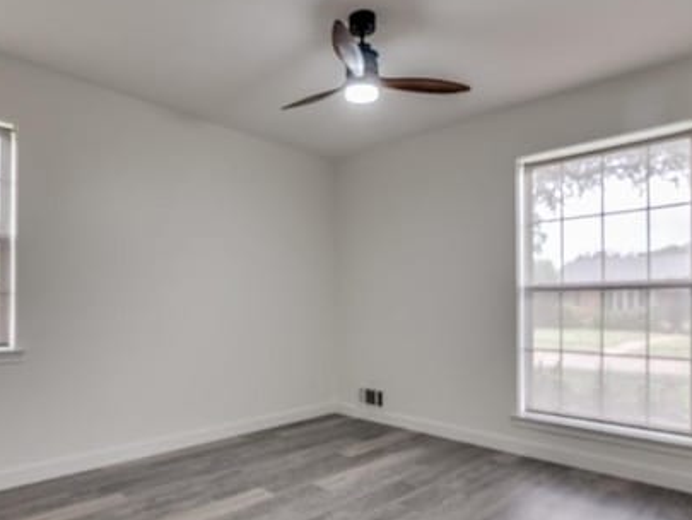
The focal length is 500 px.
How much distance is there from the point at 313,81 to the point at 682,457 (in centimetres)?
339

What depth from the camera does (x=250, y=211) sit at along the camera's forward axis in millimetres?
4542

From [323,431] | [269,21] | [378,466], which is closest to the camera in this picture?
[269,21]

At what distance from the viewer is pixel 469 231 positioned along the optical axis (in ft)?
14.3

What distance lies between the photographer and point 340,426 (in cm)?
459

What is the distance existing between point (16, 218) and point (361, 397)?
3415 mm

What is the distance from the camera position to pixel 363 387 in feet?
16.4

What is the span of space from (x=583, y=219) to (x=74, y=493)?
3.91 meters

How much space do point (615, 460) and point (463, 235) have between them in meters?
1.98

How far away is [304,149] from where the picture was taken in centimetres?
506

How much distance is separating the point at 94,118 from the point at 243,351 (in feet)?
7.21

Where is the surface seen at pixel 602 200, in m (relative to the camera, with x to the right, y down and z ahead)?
(1.77, -0.39, 3.81)

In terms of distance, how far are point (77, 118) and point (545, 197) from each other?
3.47 metres

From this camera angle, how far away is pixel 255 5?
8.79ft

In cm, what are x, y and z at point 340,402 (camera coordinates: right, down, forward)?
(-7, 151, 517)

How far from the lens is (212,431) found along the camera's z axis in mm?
4021

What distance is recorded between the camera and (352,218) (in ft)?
17.1

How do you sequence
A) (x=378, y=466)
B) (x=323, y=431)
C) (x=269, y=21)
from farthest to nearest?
(x=323, y=431) → (x=378, y=466) → (x=269, y=21)

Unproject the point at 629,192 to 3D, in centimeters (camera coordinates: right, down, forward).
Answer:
(189, -43, 369)

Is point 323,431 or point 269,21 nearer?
point 269,21

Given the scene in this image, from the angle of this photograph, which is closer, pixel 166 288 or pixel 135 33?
pixel 135 33

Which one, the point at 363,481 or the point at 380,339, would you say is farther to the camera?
the point at 380,339

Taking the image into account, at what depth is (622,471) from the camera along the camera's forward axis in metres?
3.45
